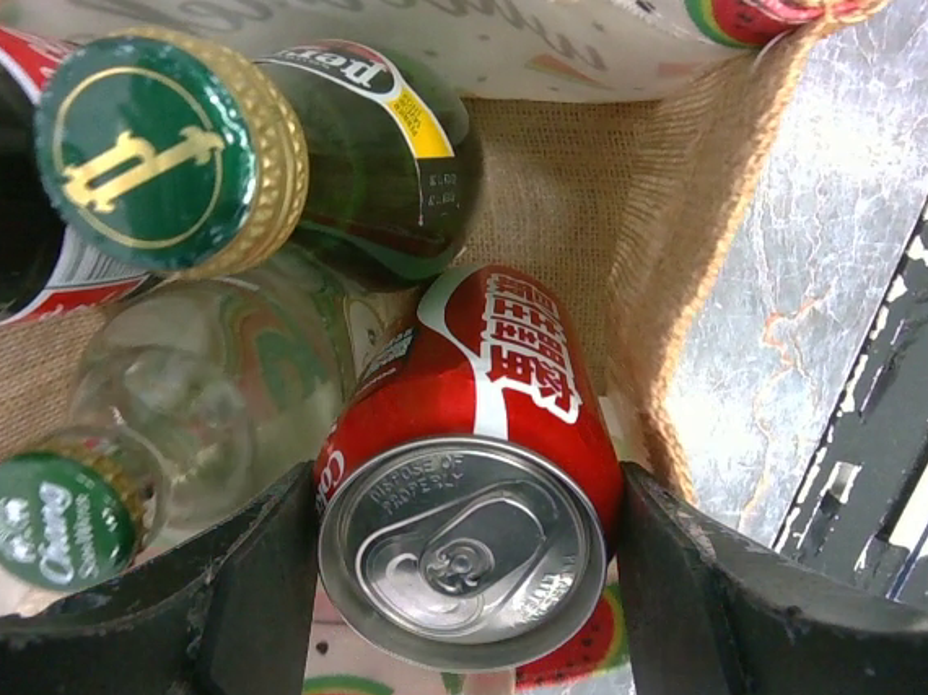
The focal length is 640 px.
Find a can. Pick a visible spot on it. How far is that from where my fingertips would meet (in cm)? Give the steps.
Where the fingertips would meet: at (470, 471), depth ≈ 14.9 cm
Can: at (468, 476), depth ≈ 11.0 cm
Forward = object depth − fingertip depth = 11.0 − 14.9 = -3.9 cm
Right of the fingertips ≈ 0.0 cm
Down from the fingertips ≈ -0.4 cm
Straight-line distance = √(forward² + right² + down²) = √((-3.9)² + 0.0² + (-0.4)²) = 3.9 cm
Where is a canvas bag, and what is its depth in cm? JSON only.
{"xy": [617, 202], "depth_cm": 24.1}
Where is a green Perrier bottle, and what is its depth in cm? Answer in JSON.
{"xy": [186, 155], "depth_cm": 7.0}
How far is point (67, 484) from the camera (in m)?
0.10
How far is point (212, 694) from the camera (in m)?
0.08
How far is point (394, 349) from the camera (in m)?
0.14
